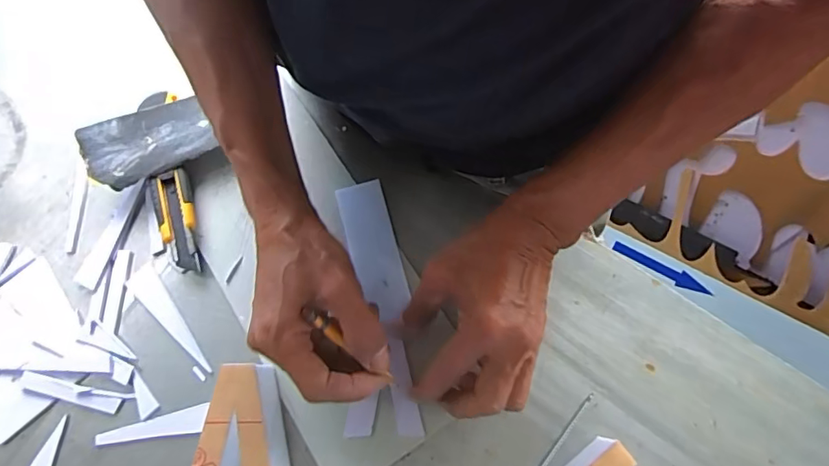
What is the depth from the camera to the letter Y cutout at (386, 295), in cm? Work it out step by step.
Edges: (364, 183), (372, 433)
True size across the line of sight ≈ 19.7 cm
Apparent size = √((372 − 364)² + (433 − 183)²) = 250 px
Focal length ≈ 510 px
Depth = focal length × true size / apparent size = 510 × 19.7 / 250 = 40.2 cm
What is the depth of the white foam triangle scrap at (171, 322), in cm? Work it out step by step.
Edges: (139, 268), (209, 373)
True size across the line of sight ≈ 10.1 cm
Apparent size = √((209 − 139)² + (373 − 268)²) = 126 px
Depth = focal length × true size / apparent size = 510 × 10.1 / 126 = 40.9 cm
